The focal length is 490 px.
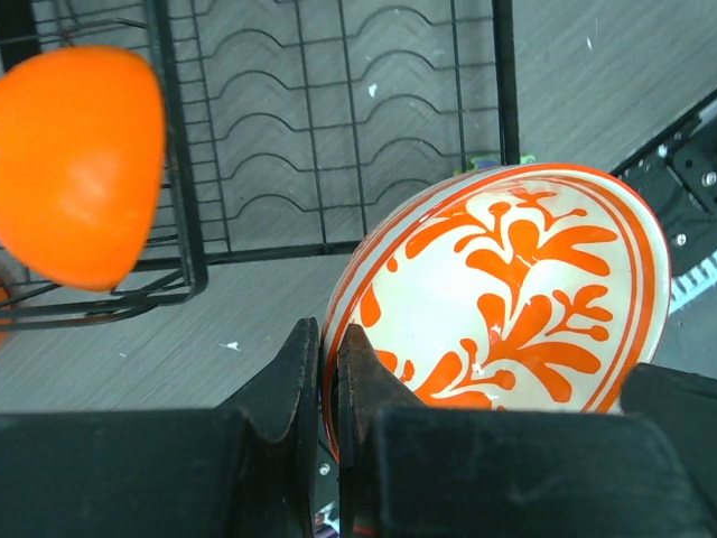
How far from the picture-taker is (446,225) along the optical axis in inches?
6.49

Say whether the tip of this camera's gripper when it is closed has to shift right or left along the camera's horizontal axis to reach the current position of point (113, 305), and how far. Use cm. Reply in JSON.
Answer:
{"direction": "left", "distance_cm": 10.6}

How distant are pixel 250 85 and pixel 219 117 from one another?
3.9 cm

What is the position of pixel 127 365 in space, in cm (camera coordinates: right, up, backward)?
(-24.5, -10.2, -49.7)

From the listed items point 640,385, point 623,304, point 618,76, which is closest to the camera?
point 640,385

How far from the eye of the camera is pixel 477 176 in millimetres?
134

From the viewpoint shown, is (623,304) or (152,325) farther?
(152,325)

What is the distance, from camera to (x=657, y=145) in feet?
1.41

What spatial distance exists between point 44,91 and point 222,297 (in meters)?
0.32

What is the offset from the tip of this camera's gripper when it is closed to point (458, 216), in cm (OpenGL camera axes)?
(4.3, 3.6, -1.5)

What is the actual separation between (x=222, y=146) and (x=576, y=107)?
0.31 meters

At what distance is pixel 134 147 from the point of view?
182mm

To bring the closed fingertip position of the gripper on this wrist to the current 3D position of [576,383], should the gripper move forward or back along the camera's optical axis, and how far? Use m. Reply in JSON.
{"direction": "forward", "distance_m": 0.029}

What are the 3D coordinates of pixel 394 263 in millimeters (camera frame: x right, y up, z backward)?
(12, 2, -166)

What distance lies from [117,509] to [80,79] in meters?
0.20

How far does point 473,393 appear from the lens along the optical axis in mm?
187

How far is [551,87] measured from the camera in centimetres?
42.5

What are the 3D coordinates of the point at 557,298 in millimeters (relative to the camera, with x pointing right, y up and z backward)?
(72, -11, -179)

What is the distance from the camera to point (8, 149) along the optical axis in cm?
17.2

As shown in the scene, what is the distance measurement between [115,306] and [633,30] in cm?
44.9

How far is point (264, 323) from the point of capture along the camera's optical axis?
1.573 ft

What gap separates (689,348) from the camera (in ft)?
1.49

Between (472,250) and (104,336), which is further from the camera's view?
(104,336)

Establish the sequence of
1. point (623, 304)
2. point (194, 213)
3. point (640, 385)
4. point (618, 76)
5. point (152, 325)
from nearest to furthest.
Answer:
1. point (640, 385)
2. point (623, 304)
3. point (194, 213)
4. point (618, 76)
5. point (152, 325)

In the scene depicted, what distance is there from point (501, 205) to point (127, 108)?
0.14 m

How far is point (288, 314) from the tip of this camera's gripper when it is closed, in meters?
0.33

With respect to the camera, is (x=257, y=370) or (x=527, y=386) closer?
(x=527, y=386)
